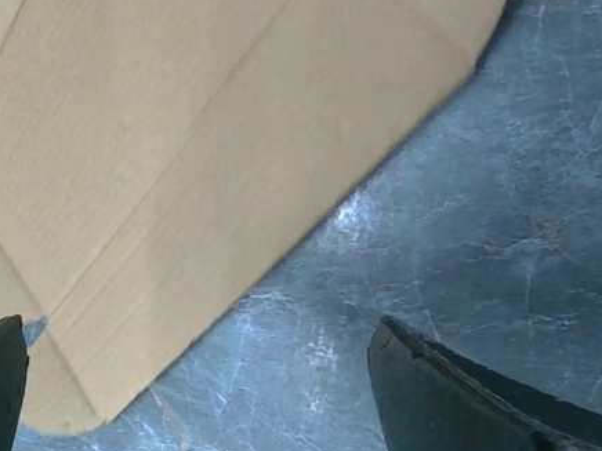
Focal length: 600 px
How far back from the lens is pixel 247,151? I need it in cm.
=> approx. 18.5 cm
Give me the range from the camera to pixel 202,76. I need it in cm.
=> approx. 19.0 cm
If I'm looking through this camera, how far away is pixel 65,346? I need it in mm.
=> approx. 227 mm
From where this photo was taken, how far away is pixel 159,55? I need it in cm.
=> approx. 19.6 cm
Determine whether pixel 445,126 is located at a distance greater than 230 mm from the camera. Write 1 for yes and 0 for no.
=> 0
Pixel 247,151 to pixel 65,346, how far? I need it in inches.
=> approx. 4.5 in
